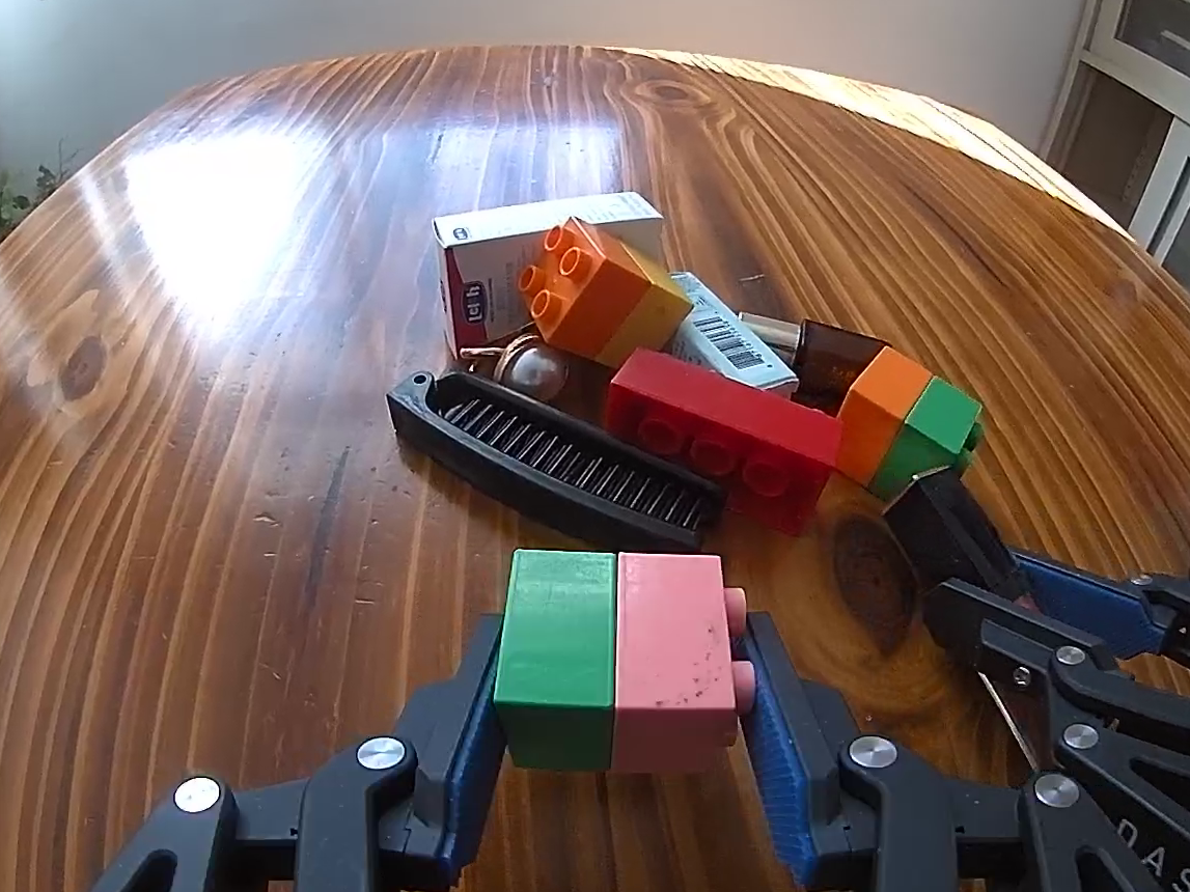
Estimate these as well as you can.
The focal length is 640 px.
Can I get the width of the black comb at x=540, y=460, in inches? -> 1.2 inches
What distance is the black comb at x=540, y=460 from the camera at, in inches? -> 6.8 inches
